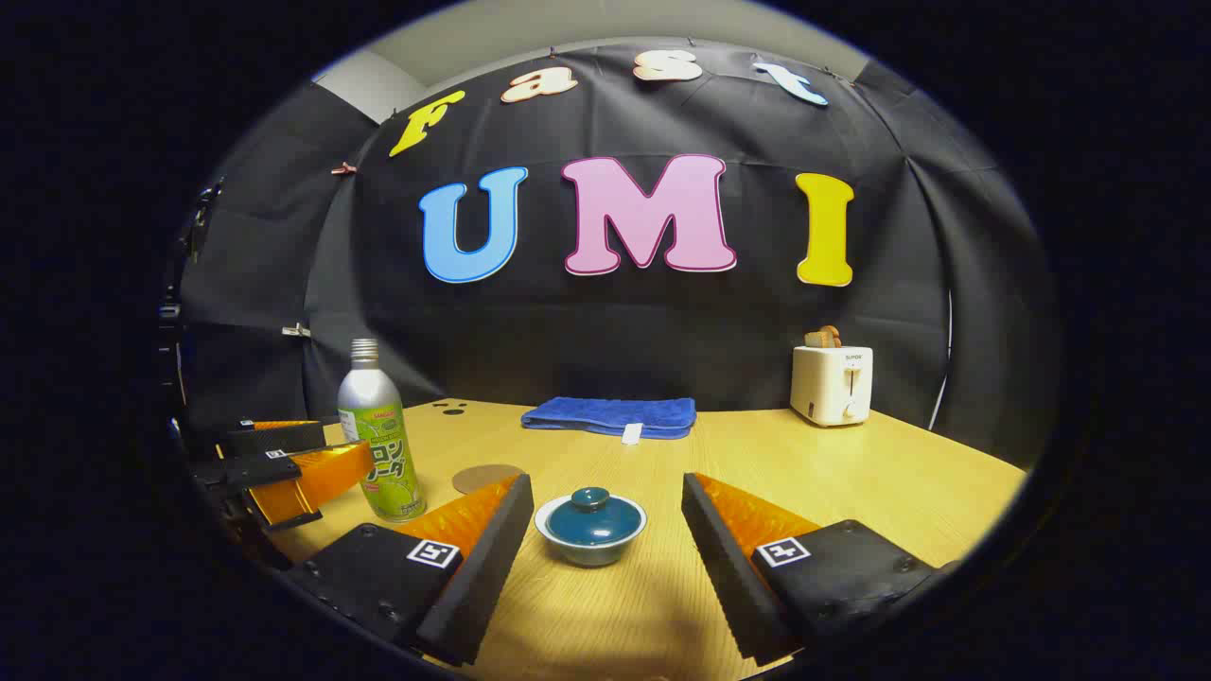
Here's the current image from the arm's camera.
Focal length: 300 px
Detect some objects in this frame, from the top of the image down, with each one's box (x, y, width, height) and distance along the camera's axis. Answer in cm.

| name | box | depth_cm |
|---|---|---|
| pink letter M | [562, 154, 175, 121] | 56.4 |
| blue letter U | [419, 167, 109, 117] | 69.3 |
| yellow letter I | [795, 173, 59, 114] | 53.9 |
| green aluminum bottle | [337, 339, 89, 184] | 18.3 |
| white toaster | [791, 346, 82, 80] | 44.8 |
| blue towel | [521, 397, 175, 42] | 56.9 |
| brown round coaster | [452, 464, 71, 30] | 31.8 |
| teal lidded bowl | [535, 487, 112, 80] | 16.5 |

